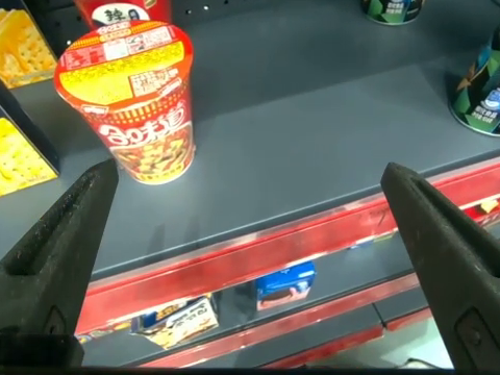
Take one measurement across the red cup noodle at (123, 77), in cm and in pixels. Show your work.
True size ≈ 10.9 cm
Edges: (122, 22), (125, 169)
Size in pixels = √((125 - 122)² + (169 - 22)²) = 147 px
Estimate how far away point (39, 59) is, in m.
0.364
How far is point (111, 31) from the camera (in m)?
0.248
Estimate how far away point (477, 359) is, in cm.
7.7
